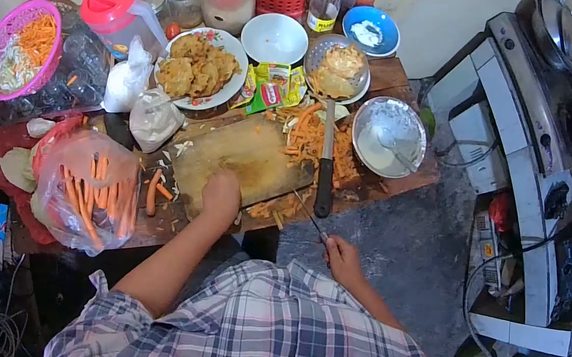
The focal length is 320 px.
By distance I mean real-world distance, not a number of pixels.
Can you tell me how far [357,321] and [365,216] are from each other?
129.6 cm

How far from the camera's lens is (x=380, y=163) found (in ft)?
2.32

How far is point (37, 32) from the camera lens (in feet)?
1.68

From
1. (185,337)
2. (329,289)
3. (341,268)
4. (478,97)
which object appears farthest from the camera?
(478,97)

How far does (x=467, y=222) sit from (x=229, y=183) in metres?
1.62

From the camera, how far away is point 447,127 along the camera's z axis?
5.554 feet

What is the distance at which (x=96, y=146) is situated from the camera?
60.5 cm

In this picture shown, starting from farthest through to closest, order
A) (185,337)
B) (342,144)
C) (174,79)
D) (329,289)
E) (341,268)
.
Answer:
(342,144) → (174,79) → (341,268) → (329,289) → (185,337)

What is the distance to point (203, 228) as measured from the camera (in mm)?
508

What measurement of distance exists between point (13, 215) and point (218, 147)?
1.957 ft

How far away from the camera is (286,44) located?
710mm

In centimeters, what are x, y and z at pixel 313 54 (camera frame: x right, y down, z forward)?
(6.9, -28.7, 69.0)

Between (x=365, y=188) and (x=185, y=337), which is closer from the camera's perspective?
(x=185, y=337)

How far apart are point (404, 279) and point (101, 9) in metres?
1.71

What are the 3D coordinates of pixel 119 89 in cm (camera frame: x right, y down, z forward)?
(-34.2, -17.4, 56.0)

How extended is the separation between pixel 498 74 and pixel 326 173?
44.60 inches

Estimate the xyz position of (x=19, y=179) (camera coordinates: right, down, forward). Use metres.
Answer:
(-0.633, 0.036, 0.555)

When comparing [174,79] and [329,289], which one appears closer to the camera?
[329,289]

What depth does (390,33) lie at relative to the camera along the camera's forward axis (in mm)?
728

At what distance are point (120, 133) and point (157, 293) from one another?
0.38 metres

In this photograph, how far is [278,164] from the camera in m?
0.67

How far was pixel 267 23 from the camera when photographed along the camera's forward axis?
2.226ft
